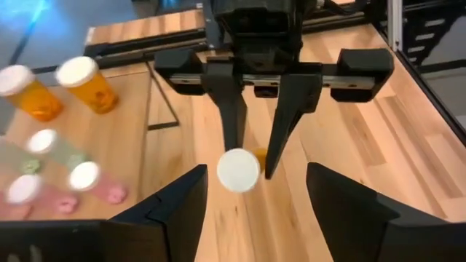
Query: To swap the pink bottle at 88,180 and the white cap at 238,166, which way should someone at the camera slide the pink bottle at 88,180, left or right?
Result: Right
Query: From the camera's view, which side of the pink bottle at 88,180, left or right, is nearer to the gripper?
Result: Right
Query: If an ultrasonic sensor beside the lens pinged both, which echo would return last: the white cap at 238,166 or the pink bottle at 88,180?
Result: The pink bottle
